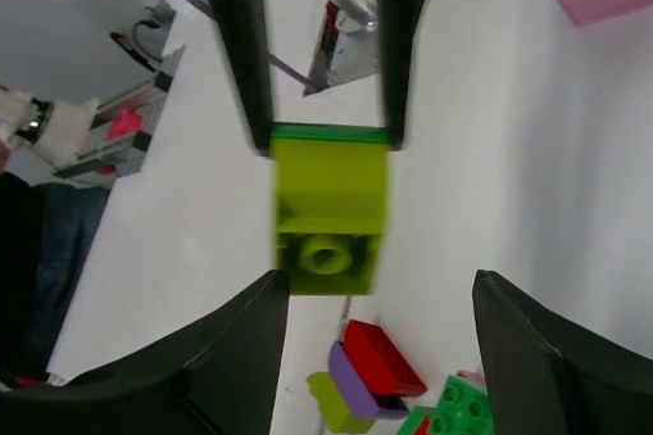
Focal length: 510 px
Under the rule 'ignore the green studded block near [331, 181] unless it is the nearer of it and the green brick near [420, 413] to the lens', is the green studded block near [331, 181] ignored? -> No.
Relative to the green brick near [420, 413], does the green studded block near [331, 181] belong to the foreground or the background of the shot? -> The foreground.
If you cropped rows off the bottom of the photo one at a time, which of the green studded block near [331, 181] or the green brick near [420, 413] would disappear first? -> The green brick.
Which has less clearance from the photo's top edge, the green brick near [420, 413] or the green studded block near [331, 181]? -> The green studded block.
